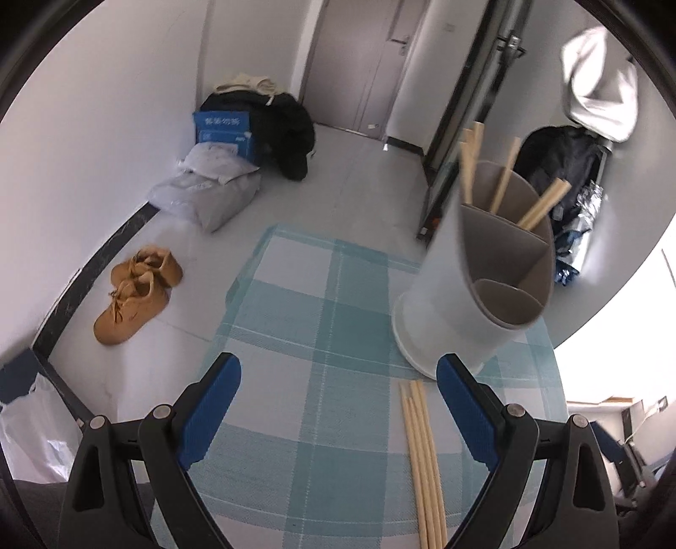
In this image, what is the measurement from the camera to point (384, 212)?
124.5 cm

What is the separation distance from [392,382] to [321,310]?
96mm

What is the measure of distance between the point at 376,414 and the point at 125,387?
25.61 inches

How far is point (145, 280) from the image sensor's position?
57.5 cm

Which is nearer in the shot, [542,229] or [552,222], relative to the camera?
[542,229]

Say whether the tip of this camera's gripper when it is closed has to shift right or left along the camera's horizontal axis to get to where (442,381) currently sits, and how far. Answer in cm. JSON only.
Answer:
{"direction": "right", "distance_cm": 4.6}

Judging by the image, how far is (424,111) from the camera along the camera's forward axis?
1.810m

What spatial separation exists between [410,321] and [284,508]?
184 mm

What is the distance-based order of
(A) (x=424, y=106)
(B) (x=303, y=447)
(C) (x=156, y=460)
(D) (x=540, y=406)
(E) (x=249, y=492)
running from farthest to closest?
(A) (x=424, y=106), (D) (x=540, y=406), (B) (x=303, y=447), (E) (x=249, y=492), (C) (x=156, y=460)

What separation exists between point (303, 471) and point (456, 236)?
0.196m

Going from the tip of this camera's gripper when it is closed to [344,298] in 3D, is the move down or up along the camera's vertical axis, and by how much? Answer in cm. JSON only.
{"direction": "up", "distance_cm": 2.4}

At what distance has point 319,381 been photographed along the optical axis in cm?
20.5

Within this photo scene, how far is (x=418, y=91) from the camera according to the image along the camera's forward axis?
1.688 m

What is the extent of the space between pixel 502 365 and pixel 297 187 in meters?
1.185

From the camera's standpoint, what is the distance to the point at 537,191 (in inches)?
14.06

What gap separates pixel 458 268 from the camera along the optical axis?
15.8 cm

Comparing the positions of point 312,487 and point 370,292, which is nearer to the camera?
point 312,487

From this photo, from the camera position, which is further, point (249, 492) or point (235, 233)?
point (235, 233)

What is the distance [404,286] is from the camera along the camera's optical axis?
306 mm

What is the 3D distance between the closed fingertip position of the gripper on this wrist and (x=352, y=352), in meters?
0.105

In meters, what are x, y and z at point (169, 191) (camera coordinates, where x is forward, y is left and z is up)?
(0.799, 0.645, 0.369)

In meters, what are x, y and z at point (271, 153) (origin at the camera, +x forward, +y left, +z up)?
(1.102, 0.318, 0.647)

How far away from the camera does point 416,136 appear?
2.014m

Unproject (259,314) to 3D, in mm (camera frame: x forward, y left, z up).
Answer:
(230, 72, -24)

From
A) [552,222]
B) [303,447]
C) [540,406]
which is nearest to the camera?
[303,447]

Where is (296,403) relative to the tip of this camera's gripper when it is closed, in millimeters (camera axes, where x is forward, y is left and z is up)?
(57, 32, -55)

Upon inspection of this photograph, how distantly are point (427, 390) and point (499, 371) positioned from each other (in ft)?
0.364
